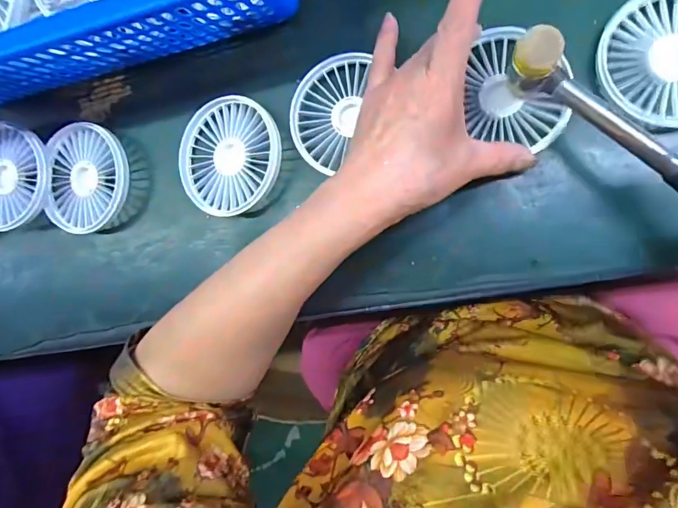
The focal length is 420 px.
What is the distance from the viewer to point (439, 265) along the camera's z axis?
0.30 m

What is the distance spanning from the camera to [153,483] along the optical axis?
0.21 meters

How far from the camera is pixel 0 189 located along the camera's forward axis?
1.211 ft

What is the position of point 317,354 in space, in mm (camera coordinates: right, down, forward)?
(-24, 120, 517)

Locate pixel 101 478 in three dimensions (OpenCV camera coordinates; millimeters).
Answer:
(-122, 115, 229)

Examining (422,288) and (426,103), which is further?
(422,288)

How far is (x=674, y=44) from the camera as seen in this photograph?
9.95 inches

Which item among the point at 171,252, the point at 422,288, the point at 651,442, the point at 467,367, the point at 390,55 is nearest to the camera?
the point at 651,442

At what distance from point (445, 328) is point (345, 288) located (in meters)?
0.10

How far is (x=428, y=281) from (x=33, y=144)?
33.8 cm

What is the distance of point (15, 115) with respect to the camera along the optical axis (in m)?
0.37

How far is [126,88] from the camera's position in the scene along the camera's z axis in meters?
0.36

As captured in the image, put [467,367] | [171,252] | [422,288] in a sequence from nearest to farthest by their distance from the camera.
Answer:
[467,367], [422,288], [171,252]

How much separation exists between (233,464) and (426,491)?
0.12 metres

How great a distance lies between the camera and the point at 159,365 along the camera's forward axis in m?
0.27

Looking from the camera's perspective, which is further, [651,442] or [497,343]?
[497,343]

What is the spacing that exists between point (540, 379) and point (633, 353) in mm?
115

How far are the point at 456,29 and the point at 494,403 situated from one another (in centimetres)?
20.2

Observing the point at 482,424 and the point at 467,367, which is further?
the point at 467,367

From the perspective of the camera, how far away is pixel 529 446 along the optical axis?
20.0 centimetres

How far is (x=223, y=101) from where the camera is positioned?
0.32 m

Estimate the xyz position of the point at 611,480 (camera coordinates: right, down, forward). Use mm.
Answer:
(117, 97, 183)

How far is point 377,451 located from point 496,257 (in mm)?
159
